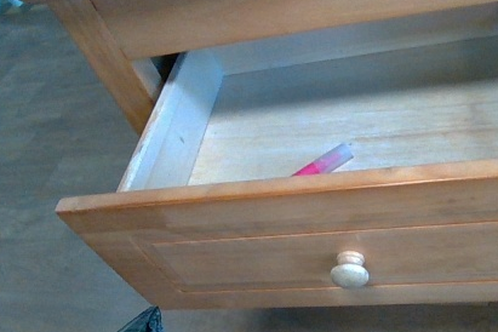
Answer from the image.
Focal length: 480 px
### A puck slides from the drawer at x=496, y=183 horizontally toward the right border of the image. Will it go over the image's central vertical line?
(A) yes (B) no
B

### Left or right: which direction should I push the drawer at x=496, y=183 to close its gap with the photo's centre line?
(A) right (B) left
B

